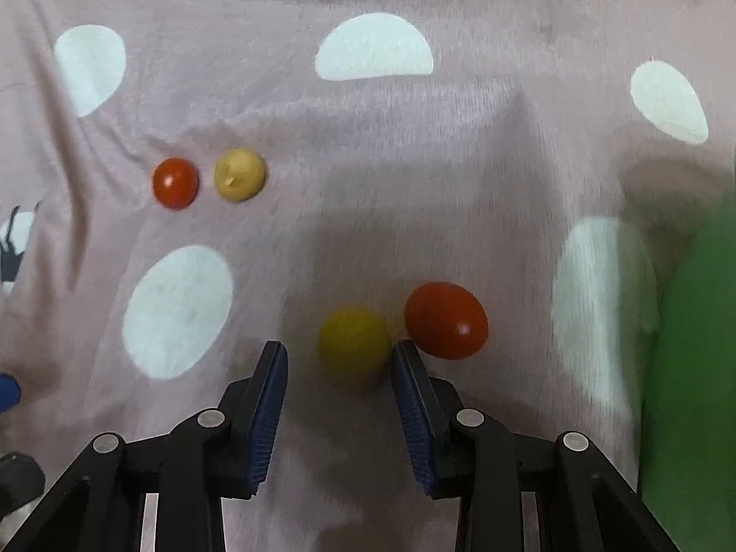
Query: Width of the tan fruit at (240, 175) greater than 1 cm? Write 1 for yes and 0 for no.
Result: 1
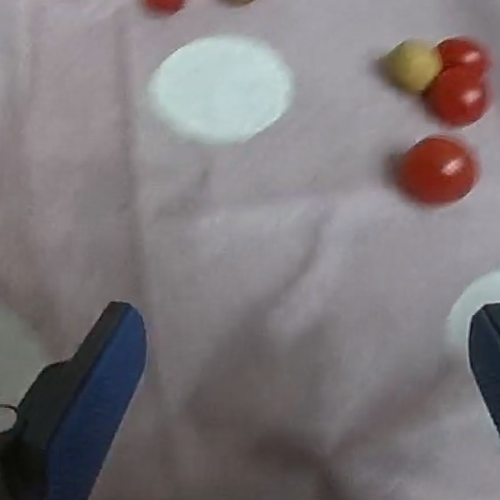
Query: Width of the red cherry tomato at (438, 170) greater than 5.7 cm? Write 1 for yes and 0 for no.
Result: 0
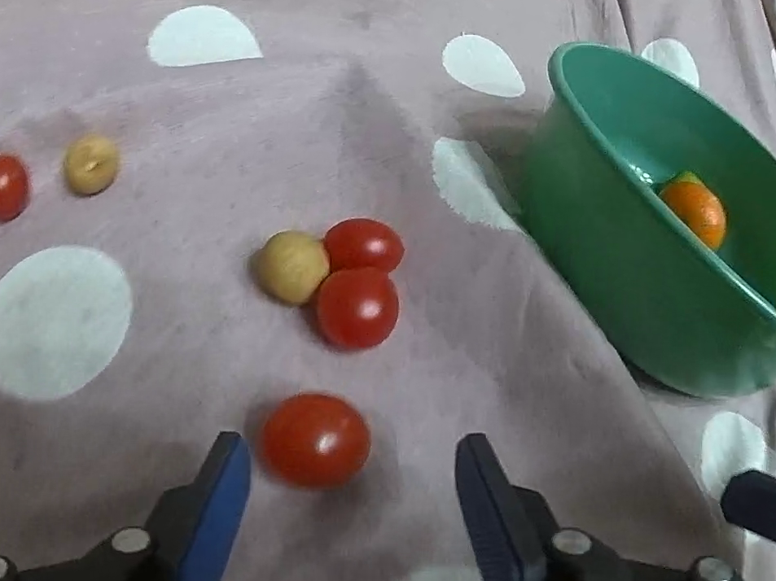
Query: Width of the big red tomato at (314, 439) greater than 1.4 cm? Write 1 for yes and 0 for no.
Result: 1
